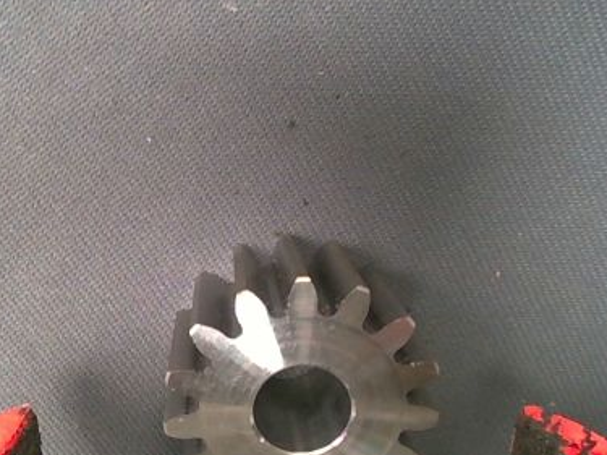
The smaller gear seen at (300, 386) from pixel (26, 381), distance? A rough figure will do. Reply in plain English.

As the crow flies, the smaller gear seen at (300, 386) to pixel (26, 381) is 5 centimeters.

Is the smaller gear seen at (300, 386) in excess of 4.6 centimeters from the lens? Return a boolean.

true

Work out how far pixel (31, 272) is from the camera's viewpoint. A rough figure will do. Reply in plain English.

The scene depth at pixel (31, 272) is 11 centimeters.

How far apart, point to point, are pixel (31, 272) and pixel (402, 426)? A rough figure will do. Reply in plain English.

The estimated distance from pixel (402, 426) to pixel (31, 272) is 7 centimeters.

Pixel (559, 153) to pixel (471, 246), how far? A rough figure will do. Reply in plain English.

Taking depth into account, pixel (559, 153) and pixel (471, 246) are 2 centimeters apart.

